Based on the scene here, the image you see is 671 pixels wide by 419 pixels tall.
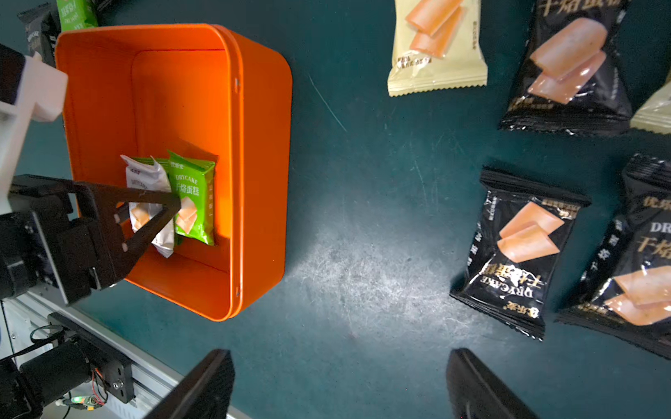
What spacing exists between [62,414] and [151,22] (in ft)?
2.317

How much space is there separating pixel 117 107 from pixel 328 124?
0.213 metres

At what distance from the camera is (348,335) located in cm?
23.2

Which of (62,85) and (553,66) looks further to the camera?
(62,85)

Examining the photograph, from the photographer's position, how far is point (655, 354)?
0.154 metres

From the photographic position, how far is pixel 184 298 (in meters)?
0.219

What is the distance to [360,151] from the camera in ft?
0.656

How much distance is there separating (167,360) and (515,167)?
1.384ft

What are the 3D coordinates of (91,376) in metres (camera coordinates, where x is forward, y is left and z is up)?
(0.402, 0.367, -0.235)

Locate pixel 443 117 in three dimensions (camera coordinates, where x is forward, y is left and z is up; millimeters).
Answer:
(175, -67, 54)

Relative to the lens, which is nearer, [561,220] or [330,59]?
[561,220]

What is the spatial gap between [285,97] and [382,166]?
0.086m

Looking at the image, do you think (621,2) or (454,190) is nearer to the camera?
(621,2)

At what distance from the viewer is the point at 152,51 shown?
0.850 ft

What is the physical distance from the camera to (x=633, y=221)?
137 millimetres

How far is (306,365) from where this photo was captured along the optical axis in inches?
10.08

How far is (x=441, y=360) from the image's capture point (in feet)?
0.666

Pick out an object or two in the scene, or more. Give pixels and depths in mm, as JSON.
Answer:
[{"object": "white cookie packet", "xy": [143, 179], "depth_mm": 241}]
